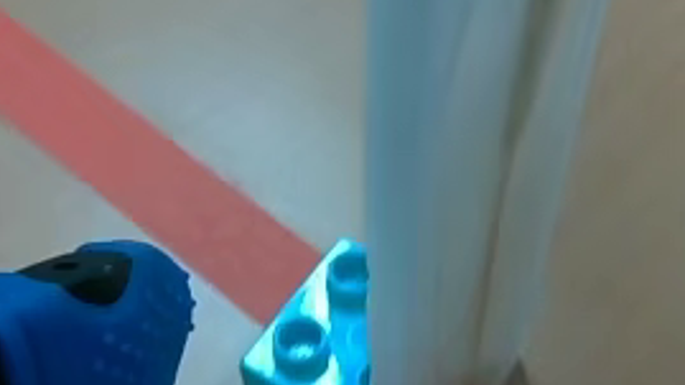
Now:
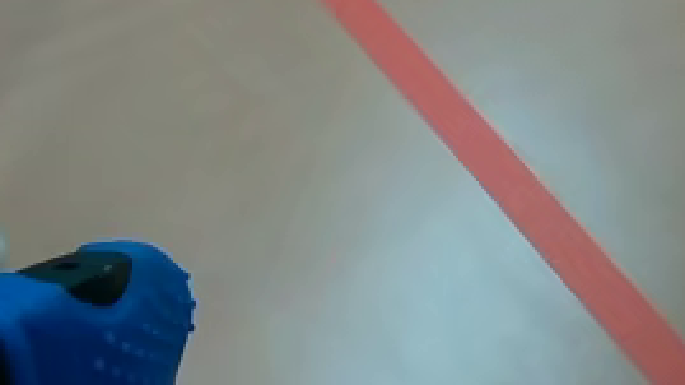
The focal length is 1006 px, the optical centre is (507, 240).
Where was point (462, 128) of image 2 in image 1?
[48, 103]
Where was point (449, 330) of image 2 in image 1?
out of view
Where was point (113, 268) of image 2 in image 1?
on the gripper
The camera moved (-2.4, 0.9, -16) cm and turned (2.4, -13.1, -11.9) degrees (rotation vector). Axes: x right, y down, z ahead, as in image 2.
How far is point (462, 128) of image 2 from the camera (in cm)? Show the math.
Same point in image 1: (48, 103)
Lens distortion: small
Without the rotation = (48, 103) rotated by (-2.4, 13.1, 11.9) degrees = (334, 92)
Parallax in x = 334 − 462 = -128 px
Pixels from centre = 334 − 507 = -173 px
Depth = (focal length × move right − pixels from centre × move ahead) / parallax = (1006 × (-2.4) − (-173) × (-16)) / (-128) = (-2414.4 − 2768) / (-128) = -5182.4 / (-128) = 40.5 cm
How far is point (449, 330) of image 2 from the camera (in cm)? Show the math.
Same point in image 1: out of view, so can't triangulate
Depth by eye ≈ 34.6 cm
